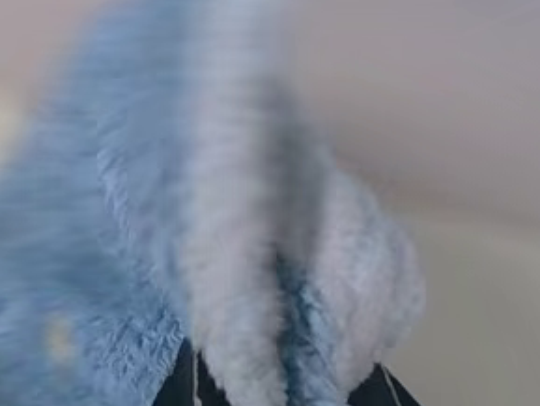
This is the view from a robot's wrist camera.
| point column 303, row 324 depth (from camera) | 7.4 centimeters |
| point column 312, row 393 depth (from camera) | 7.1 centimeters |
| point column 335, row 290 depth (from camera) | 7.7 centimeters |
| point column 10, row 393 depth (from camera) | 9.7 centimeters |
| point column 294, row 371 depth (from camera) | 7.2 centimeters |
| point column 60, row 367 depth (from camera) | 9.8 centimeters |
